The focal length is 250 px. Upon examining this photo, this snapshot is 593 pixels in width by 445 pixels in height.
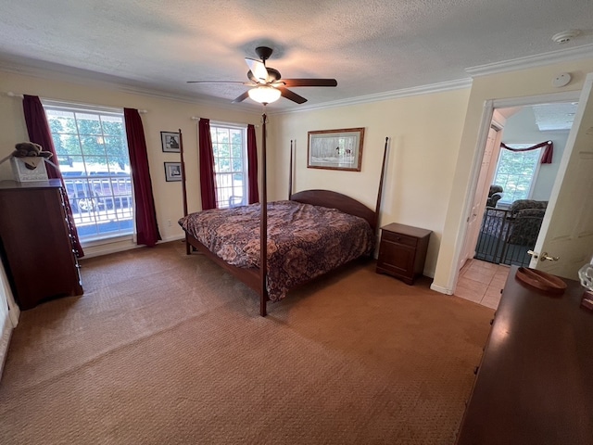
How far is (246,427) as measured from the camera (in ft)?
4.75

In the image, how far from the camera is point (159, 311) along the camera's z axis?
97.2 inches

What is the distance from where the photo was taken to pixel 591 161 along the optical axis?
1.62 m

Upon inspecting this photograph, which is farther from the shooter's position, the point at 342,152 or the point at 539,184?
the point at 539,184

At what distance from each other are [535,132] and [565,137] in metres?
0.70

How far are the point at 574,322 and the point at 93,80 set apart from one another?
5.00m

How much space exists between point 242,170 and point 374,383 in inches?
173

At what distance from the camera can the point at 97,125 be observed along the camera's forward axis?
11.4 feet

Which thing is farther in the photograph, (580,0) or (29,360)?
(29,360)

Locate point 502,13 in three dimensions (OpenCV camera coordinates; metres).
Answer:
(1.27, -1.29, 1.52)

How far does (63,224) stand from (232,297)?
5.97 feet

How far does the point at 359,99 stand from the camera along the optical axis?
3.67m

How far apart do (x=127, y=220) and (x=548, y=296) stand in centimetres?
493

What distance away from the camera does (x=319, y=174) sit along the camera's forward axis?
177 inches

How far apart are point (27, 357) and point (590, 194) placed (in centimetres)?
423

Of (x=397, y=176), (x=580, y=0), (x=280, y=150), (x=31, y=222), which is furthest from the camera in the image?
(x=280, y=150)

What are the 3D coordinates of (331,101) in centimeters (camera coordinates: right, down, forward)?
(56, -197, 400)

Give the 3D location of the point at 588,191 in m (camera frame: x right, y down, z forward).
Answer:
(2.01, -0.21, 1.69)

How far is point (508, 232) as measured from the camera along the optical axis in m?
3.70

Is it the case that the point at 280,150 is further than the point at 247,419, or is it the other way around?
the point at 280,150

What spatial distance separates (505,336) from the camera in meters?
1.04

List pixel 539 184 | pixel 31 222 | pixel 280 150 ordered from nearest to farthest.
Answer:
pixel 31 222, pixel 280 150, pixel 539 184

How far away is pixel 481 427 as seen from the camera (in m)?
0.70
